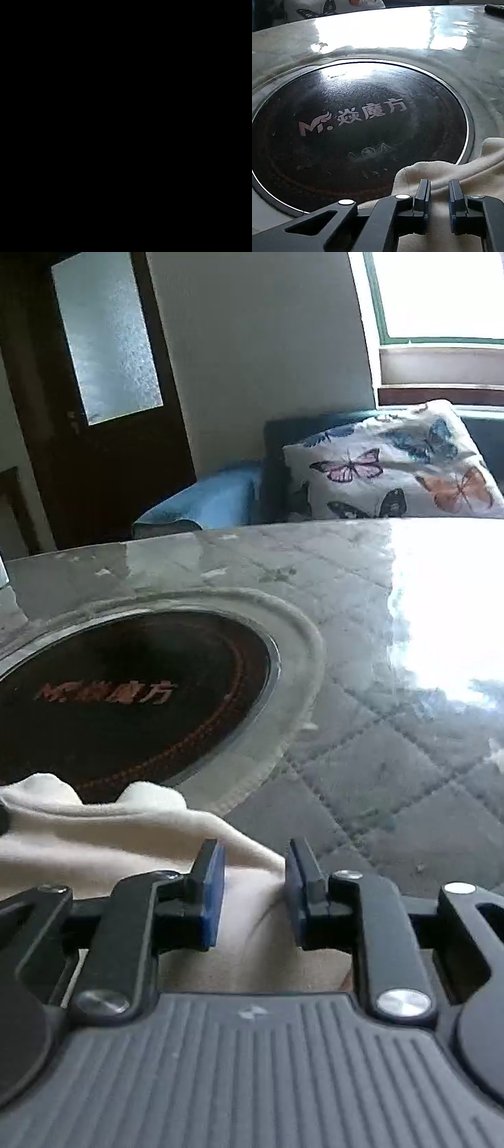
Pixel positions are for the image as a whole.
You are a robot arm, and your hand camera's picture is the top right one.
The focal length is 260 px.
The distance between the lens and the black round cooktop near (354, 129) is 242 mm.
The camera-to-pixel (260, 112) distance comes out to 269 mm.
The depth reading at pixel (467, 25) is 460 mm.
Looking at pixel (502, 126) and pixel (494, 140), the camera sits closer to pixel (494, 140).
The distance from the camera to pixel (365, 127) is 243 mm.
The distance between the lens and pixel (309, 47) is 388 mm.
